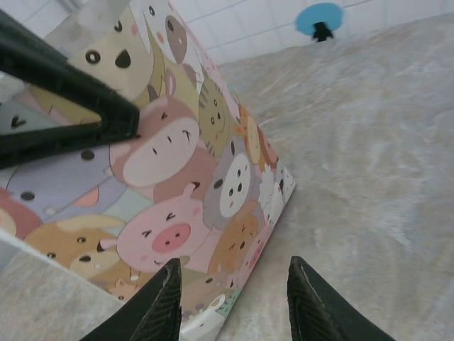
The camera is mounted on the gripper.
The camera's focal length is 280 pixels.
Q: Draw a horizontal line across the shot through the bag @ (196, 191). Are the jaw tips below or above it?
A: In the shot, the jaw tips are below the bag @ (196, 191).
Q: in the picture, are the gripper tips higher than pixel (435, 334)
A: Yes.
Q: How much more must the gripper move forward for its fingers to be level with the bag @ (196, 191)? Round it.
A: I'd say 0.10m.
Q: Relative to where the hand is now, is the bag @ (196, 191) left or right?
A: Pretty sure it's left.
